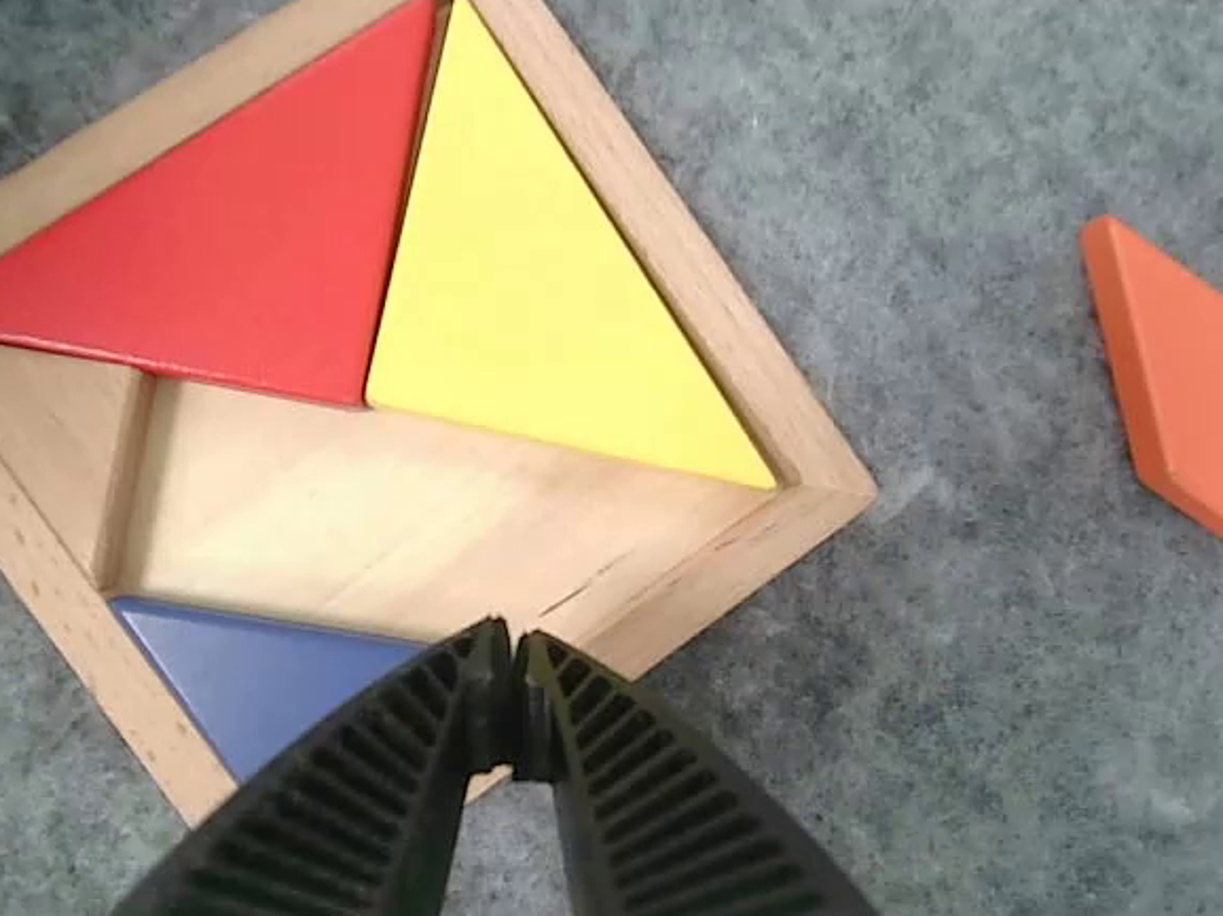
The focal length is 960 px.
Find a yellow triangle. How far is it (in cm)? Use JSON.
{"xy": [527, 326], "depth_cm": 16.2}
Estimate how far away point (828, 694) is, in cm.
17.1
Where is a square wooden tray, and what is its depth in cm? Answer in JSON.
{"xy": [104, 479], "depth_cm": 15.4}
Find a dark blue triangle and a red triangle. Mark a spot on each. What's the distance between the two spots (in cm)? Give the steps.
Dark blue triangle: pixel (254, 680), depth ~ 15.5 cm
Red triangle: pixel (231, 267), depth ~ 15.7 cm
Gap across the image ~ 6.7 cm
Depth gap = 15.7 - 15.5 = 0.2 cm
Total distance = sqrt(gap across the image**2 + depth gap**2) = sqrt(6.7**2 + 0.2**2) = 6.7 cm
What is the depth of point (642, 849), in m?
0.090
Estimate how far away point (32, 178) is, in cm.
15.5
